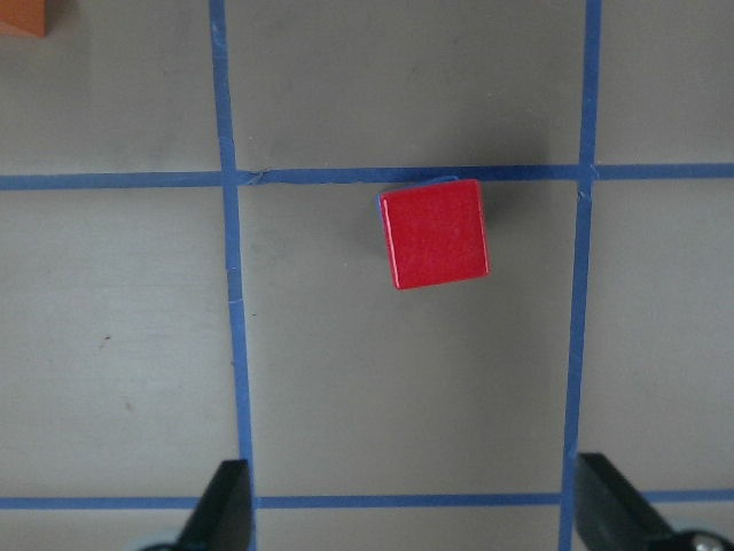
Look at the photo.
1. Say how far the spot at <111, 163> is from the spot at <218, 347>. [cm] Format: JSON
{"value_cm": 14.2}
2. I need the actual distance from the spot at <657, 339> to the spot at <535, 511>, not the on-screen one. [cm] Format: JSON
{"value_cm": 15.6}
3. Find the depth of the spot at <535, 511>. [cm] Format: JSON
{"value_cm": 39.9}
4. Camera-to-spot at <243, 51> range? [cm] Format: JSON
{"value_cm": 34.0}
